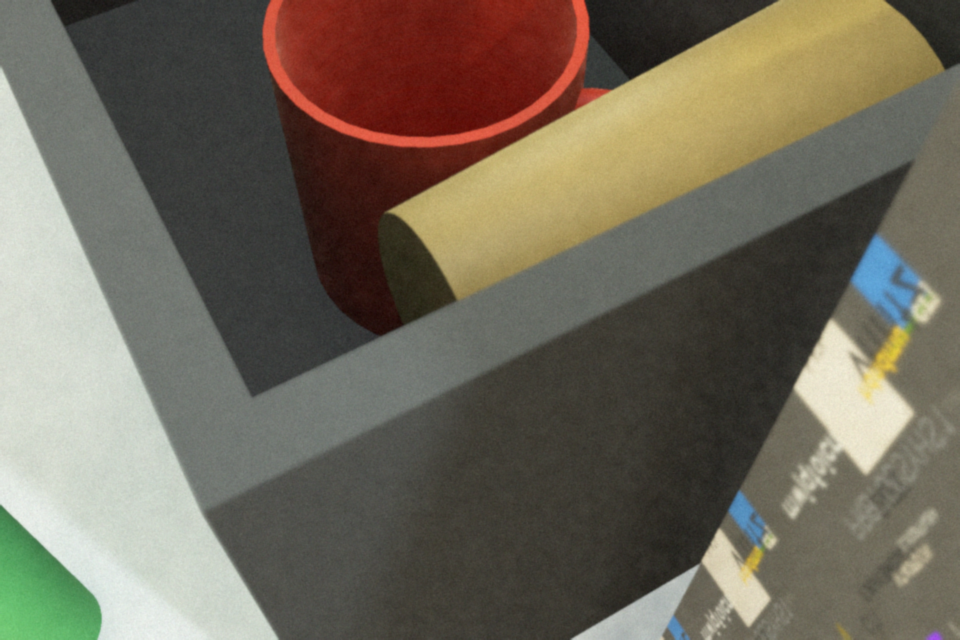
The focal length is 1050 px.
1. Is it the case that the surface at column 925, row 387 is closer to the camera than the surface at column 352, row 255?
Yes
2. checking depth order, the surface at column 713, row 28 or the surface at column 792, row 213 nearer the camera?
The surface at column 792, row 213
3. The surface at column 391, row 105 is it farther from camera than the surface at column 198, row 368?
Yes
